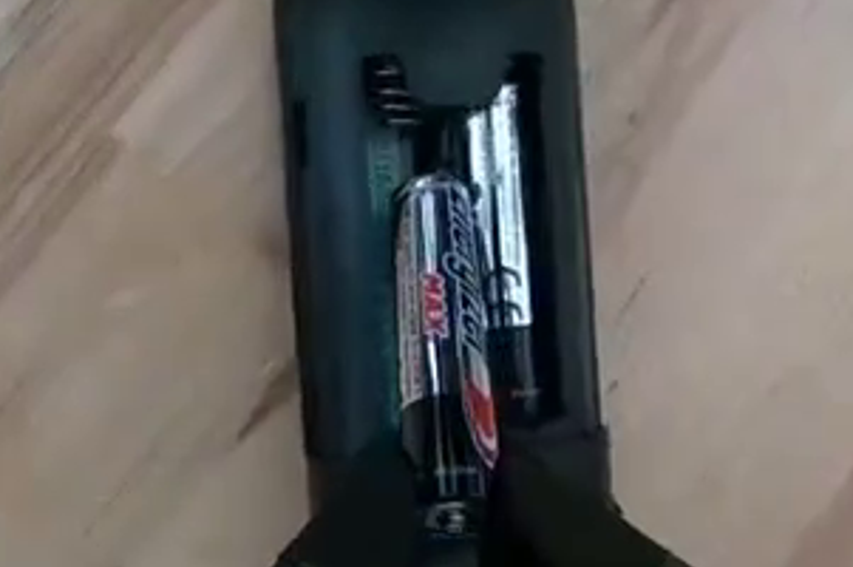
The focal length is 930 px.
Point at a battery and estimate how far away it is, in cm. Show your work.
Location: (449, 352)
Endpoints: (427, 174), (459, 536)
Apparent size = √((459 - 427)² + (536 - 174)²) = 363 px
Real size ≈ 4.1 cm
Distance from the camera = focal length · real size / apparent size = 930 · 4.1 / 363 = 10.5 cm
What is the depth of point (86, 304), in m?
0.125
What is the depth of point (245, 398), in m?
0.129
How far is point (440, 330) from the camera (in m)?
0.104
